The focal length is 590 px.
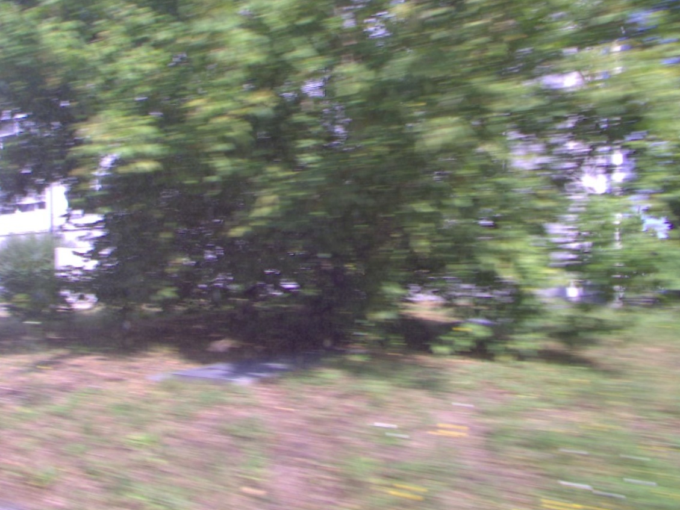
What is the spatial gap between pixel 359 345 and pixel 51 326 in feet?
16.9

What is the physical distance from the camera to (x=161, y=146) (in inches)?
171

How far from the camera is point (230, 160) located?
249 inches

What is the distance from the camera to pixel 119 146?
4752mm

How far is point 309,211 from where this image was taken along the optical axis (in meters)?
4.38

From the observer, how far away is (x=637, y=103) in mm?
3137

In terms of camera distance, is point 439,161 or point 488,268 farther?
point 488,268

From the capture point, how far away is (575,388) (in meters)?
4.56

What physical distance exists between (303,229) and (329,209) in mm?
347

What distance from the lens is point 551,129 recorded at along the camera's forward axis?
3.71 metres

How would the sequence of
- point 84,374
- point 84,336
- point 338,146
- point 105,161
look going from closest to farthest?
point 338,146 < point 105,161 < point 84,374 < point 84,336

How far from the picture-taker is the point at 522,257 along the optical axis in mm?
5503

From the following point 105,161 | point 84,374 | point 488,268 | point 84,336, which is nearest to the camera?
point 105,161

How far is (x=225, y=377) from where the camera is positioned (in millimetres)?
4410

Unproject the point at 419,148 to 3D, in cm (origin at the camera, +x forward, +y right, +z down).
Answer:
(378, 49, -64)

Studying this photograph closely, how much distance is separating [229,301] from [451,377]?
3190 millimetres

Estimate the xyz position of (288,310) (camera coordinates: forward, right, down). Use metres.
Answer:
(6.23, -0.55, 0.56)

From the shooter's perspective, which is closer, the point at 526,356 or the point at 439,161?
the point at 439,161

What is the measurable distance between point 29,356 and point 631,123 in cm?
541

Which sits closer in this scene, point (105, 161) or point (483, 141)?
point (105, 161)

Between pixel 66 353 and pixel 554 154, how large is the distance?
552 cm

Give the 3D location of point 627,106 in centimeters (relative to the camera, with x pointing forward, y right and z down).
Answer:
(315, 146, -72)

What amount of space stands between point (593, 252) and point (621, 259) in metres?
0.58
